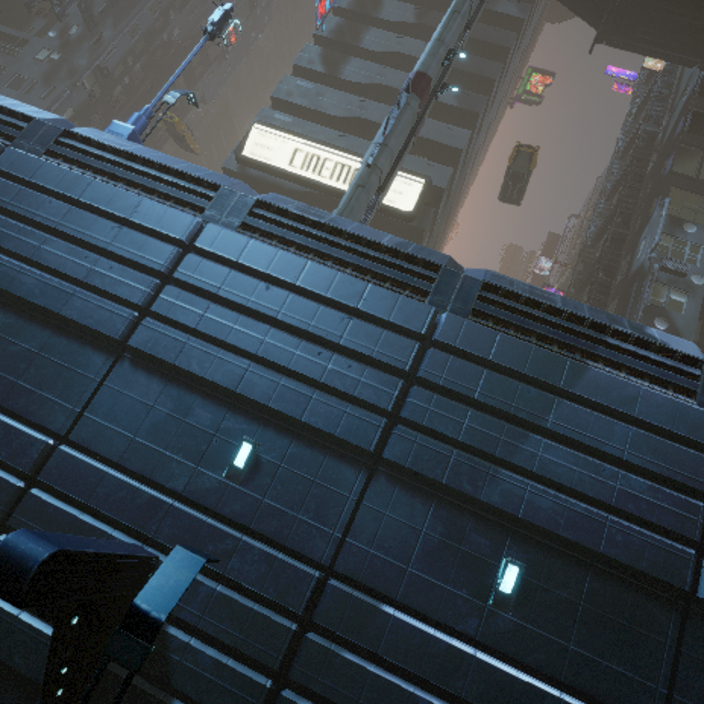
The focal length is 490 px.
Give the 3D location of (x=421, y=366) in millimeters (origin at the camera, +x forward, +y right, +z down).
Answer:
(10289, 1428, 347)

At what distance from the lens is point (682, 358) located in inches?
435

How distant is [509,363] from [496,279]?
2603mm

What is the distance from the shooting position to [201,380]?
33.0ft

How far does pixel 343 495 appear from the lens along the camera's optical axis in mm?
9259

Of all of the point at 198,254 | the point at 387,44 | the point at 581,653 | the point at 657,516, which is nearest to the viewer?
the point at 581,653

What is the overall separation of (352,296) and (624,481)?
653 centimetres

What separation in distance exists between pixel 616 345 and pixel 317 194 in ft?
65.3

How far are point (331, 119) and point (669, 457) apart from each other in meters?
26.8

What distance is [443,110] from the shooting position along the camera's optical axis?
100 ft

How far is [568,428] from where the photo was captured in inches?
382

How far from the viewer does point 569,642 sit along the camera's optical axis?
8287mm

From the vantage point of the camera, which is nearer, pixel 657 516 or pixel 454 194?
pixel 657 516

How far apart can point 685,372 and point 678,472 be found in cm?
256

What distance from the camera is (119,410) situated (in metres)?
9.89

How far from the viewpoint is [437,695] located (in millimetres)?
7882

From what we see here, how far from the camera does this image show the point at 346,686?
25.3ft

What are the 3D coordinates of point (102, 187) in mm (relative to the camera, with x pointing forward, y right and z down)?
(12084, -6212, -4029)

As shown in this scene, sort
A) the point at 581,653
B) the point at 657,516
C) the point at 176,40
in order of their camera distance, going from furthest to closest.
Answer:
1. the point at 176,40
2. the point at 657,516
3. the point at 581,653

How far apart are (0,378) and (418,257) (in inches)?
383

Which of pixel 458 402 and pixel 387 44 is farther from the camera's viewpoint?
pixel 387 44

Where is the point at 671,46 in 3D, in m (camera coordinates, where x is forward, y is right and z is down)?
(28.75, 17.42, -16.59)

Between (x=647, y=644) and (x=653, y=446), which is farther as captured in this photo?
(x=653, y=446)
